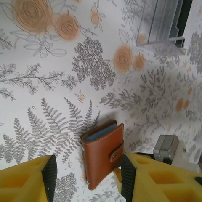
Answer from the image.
Question: The holder at (102, 155) closer than 9 centimetres to the fingertips? (yes/no)
Answer: no

